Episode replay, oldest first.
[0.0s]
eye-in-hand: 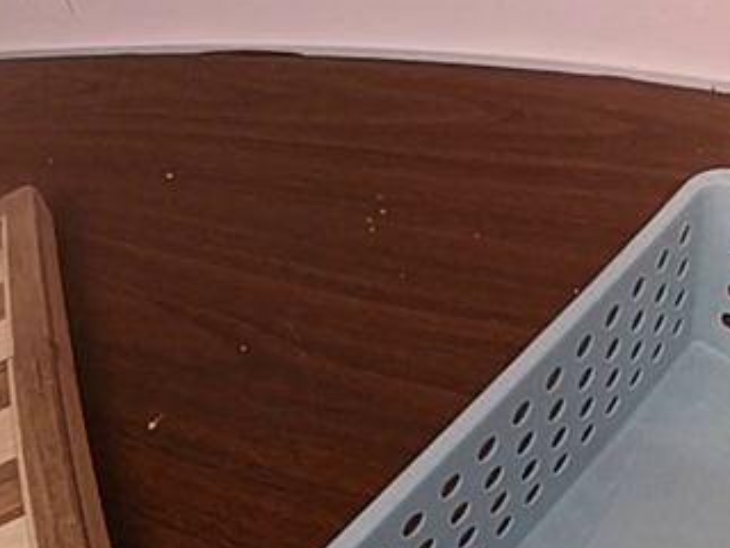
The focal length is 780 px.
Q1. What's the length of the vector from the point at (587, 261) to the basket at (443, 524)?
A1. 17.3 centimetres

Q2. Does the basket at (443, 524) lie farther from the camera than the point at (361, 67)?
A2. No

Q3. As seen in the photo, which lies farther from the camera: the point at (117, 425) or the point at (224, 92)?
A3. The point at (224, 92)

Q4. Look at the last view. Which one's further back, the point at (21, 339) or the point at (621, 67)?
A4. The point at (621, 67)

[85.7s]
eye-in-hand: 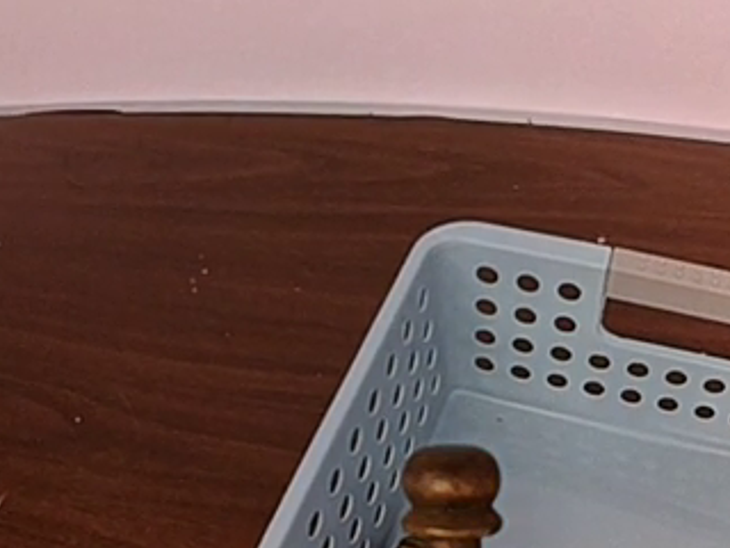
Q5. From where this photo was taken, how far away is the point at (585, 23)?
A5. 43.3 centimetres

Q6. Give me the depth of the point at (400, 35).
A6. 46.8 centimetres

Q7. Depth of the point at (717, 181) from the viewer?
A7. 40.0 centimetres

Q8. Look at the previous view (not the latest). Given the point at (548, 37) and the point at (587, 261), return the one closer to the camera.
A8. The point at (587, 261)

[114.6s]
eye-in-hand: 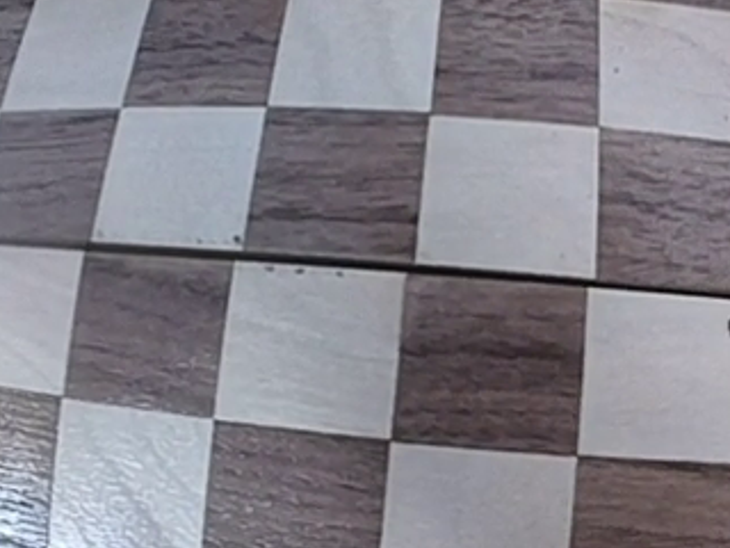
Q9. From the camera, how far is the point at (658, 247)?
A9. 12.6 centimetres

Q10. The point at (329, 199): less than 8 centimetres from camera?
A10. No

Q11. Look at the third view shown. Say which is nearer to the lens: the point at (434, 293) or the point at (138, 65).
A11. The point at (434, 293)

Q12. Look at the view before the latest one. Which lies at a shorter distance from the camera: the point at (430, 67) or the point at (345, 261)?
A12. The point at (345, 261)

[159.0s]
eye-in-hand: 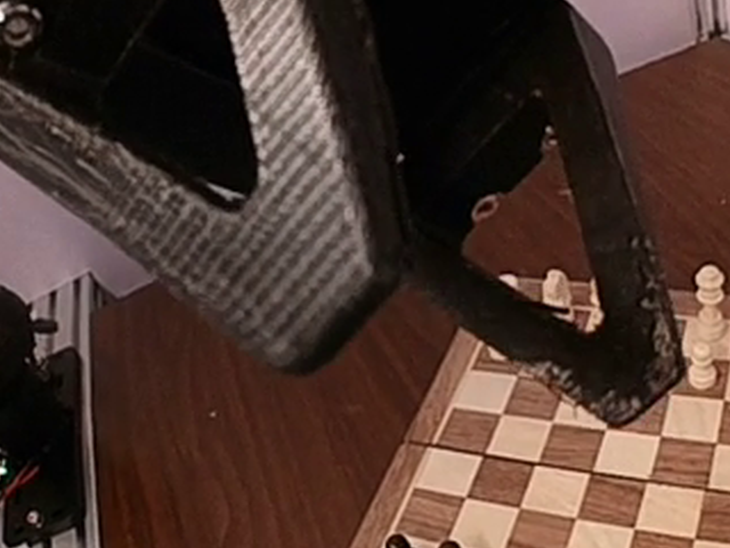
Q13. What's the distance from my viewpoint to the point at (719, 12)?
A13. 76.7 centimetres

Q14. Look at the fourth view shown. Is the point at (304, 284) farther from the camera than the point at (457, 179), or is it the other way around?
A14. The point at (457, 179)

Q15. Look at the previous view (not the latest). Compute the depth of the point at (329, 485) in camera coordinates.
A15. 12.4 centimetres

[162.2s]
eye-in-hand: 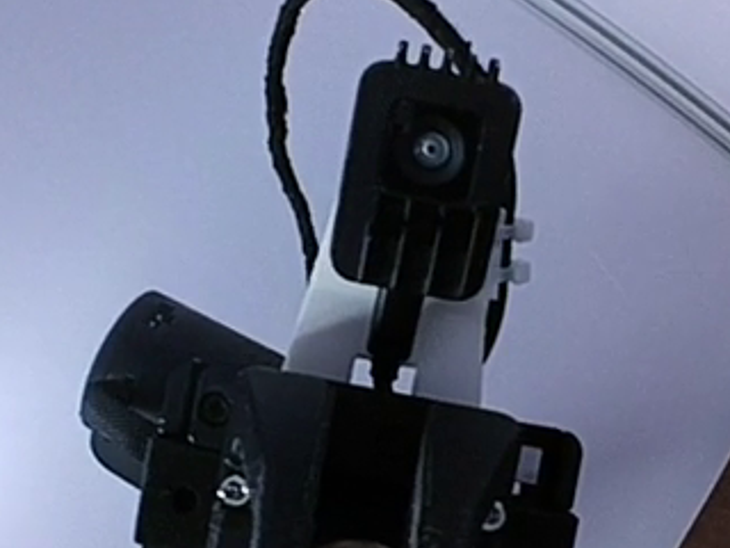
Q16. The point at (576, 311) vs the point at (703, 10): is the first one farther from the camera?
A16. Yes

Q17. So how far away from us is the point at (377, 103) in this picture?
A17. 16.1 centimetres

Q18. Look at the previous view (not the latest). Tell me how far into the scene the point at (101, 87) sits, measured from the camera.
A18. 10.1 centimetres

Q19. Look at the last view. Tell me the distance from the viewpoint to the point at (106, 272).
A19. 71.7 centimetres

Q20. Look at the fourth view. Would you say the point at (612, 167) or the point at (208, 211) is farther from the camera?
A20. The point at (612, 167)

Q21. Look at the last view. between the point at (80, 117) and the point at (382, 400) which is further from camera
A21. The point at (80, 117)

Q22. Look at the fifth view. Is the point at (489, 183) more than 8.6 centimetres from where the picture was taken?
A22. Yes

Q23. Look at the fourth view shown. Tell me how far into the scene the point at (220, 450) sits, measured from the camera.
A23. 51.6 centimetres

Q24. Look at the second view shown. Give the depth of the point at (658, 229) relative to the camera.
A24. 37.6 centimetres

